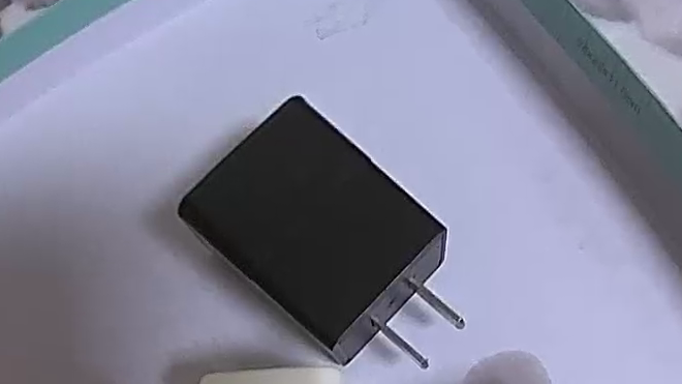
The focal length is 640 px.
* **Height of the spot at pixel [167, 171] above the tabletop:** 0 cm
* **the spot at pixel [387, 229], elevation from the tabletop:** 3 cm
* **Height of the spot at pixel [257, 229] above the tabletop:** 3 cm
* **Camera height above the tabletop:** 16 cm
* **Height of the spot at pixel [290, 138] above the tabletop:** 3 cm
